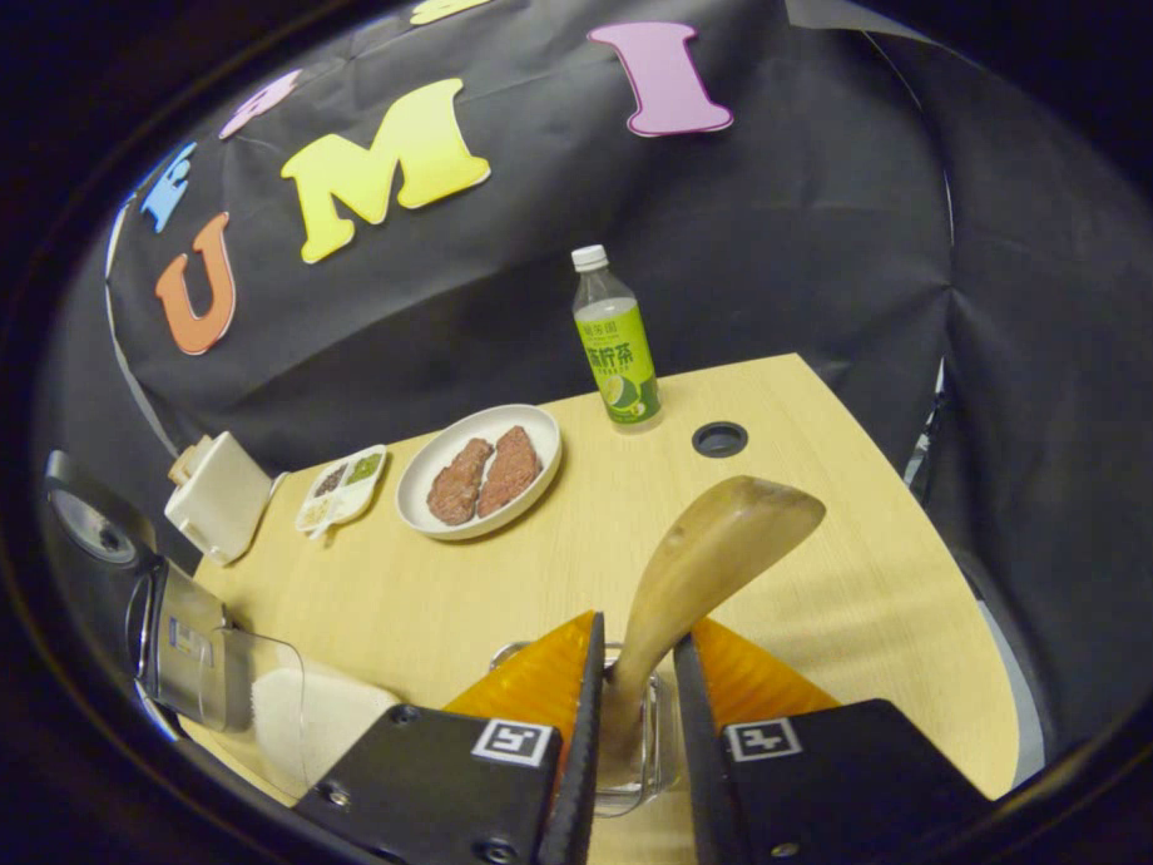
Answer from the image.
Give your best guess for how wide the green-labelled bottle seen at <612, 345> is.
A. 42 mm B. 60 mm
B
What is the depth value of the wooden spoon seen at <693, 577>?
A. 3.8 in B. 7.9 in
A
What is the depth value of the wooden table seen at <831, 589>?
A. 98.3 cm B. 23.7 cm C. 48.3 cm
B
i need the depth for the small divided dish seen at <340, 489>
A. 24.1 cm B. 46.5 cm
B
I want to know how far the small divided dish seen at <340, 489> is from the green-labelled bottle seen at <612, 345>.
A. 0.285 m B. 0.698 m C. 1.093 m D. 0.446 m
D
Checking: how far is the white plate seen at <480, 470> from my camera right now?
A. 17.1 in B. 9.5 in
A
